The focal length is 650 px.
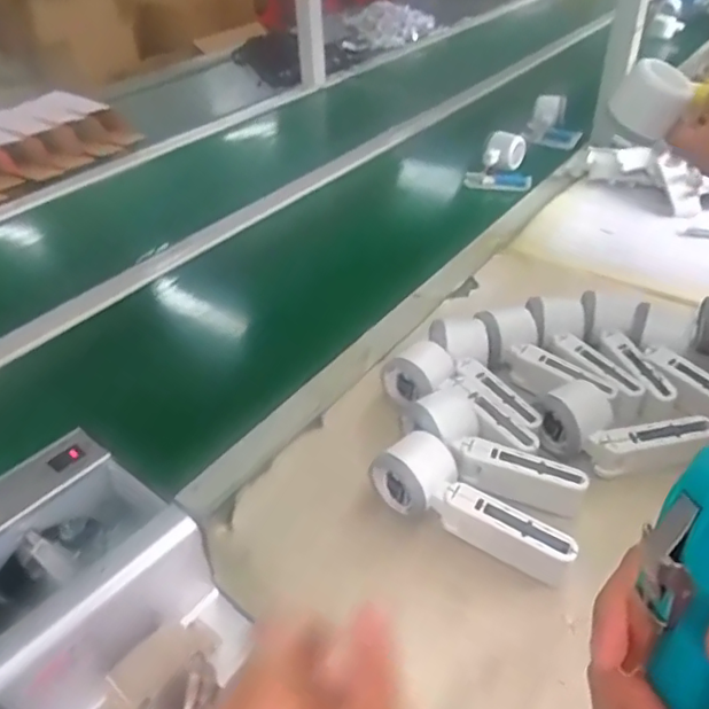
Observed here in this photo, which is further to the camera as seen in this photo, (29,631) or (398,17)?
(398,17)

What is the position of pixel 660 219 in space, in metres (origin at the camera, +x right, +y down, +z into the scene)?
(0.425, -0.187, 0.908)

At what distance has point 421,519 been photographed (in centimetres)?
52.4

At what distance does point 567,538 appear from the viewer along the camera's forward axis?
47.0cm

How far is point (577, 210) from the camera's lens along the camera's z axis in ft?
3.050

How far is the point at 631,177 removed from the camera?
3.170 feet

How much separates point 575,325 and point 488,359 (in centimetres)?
10.2

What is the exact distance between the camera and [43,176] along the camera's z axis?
3.740 ft

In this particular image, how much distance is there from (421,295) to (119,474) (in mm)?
483

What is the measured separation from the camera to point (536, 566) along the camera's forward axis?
1.617 feet

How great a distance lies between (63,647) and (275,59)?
1.540 meters

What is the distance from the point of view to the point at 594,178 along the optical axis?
3.252 feet

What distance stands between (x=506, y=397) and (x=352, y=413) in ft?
0.472

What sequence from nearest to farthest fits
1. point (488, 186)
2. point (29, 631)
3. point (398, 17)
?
1. point (29, 631)
2. point (488, 186)
3. point (398, 17)

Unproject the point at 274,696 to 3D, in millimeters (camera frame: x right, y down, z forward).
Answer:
(-32, 138, 262)

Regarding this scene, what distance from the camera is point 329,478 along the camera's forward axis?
56.9cm

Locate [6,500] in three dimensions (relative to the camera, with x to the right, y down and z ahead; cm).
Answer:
(-20.3, 8.5, 37.9)

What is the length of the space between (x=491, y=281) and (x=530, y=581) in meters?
0.407

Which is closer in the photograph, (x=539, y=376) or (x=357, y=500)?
(x=357, y=500)

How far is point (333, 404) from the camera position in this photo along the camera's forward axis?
2.077 feet

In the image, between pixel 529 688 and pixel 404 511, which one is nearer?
pixel 529 688

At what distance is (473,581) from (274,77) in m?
1.438

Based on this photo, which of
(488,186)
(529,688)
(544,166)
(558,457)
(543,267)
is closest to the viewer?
(529,688)
